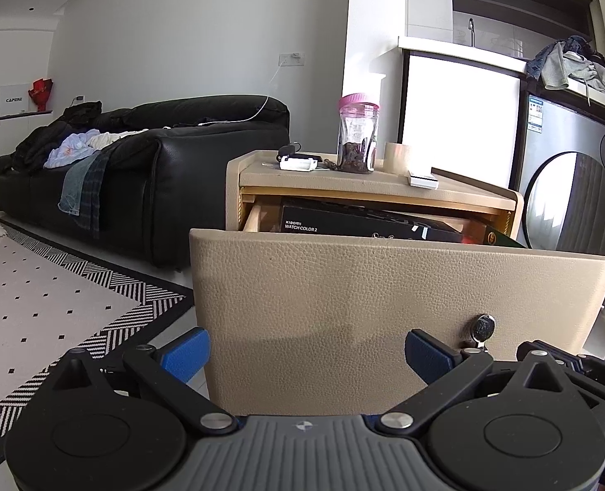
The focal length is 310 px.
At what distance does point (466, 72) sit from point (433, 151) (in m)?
0.354

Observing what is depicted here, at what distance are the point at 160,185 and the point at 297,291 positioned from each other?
83.2 centimetres

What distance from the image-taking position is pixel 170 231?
3.053 ft

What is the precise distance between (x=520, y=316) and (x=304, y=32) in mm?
1950

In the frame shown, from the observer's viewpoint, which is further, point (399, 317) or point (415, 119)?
point (415, 119)

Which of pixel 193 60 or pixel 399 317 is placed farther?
pixel 193 60

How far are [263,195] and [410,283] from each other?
0.268 meters

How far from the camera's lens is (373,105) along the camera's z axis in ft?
1.383

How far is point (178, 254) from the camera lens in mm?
980

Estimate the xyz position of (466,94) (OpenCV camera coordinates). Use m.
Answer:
(0.610, -0.571, 0.938)

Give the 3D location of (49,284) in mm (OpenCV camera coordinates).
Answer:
(-936, 134, 855)

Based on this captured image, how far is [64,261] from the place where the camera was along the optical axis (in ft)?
3.415

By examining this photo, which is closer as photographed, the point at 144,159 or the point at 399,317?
the point at 399,317

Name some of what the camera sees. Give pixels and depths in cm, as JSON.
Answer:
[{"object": "bedside cabinet", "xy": [369, 185], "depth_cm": 37.5}]

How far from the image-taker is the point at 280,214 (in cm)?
39.2

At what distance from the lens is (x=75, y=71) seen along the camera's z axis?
7.550ft

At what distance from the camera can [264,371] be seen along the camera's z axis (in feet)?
0.668

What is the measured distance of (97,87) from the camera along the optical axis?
2.236 meters
